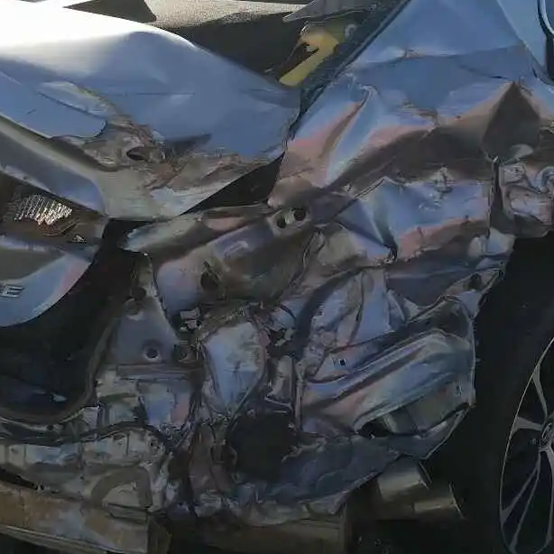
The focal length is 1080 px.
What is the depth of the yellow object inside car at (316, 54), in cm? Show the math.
Opposite edges: (342, 18), (284, 84)
Physical size ≈ 18.6 cm
Size in the image = √((342 − 284)² + (84 − 18)²) = 88 px
Distance from the camera = focal length × physical size ÷ size in the image = 1080 × 18.6 ÷ 88 = 228.3 cm
